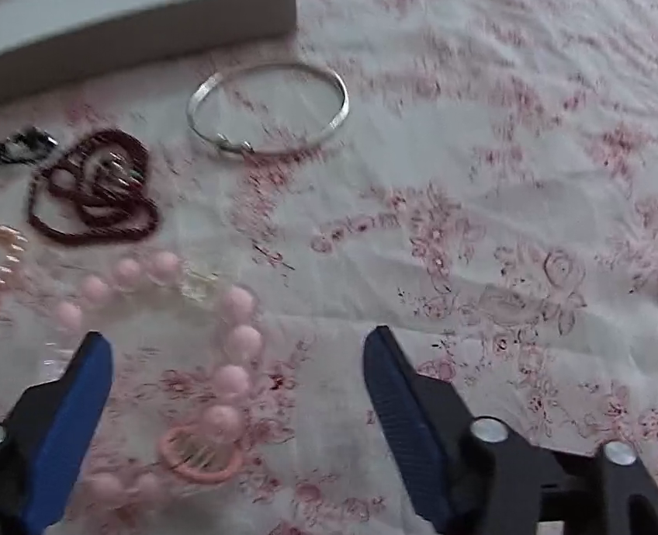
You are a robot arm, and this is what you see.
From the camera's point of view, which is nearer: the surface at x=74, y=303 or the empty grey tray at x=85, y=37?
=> surface at x=74, y=303
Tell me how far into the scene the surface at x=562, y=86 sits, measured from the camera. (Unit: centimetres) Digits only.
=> 21.5
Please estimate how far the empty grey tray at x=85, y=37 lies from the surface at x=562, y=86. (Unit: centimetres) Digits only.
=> 24.8
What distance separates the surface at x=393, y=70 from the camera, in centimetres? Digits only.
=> 22.0
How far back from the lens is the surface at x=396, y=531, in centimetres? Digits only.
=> 11.8
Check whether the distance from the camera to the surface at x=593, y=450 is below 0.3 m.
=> Yes
